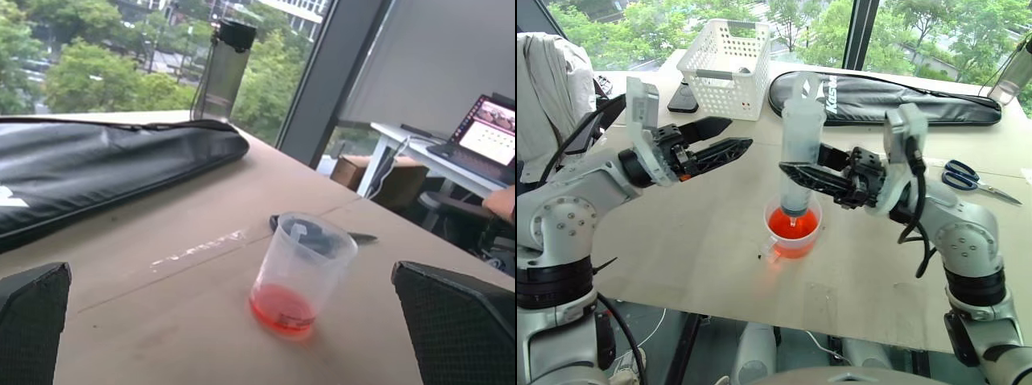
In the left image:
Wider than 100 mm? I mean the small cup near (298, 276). no
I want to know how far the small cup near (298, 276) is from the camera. 388 mm
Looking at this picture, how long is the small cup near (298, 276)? 107 mm
